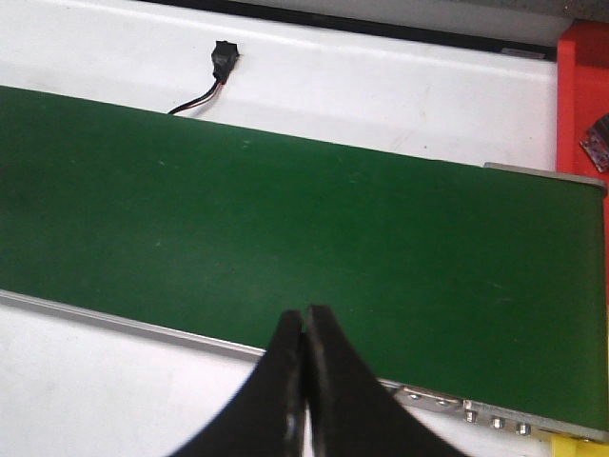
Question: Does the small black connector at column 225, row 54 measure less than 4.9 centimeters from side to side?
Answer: yes

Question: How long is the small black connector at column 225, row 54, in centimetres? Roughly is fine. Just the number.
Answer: 4

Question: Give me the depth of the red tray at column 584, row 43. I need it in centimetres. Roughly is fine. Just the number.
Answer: 41

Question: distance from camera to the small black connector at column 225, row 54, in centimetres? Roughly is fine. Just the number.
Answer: 44

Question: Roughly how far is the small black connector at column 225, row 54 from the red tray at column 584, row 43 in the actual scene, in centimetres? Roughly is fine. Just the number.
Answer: 32

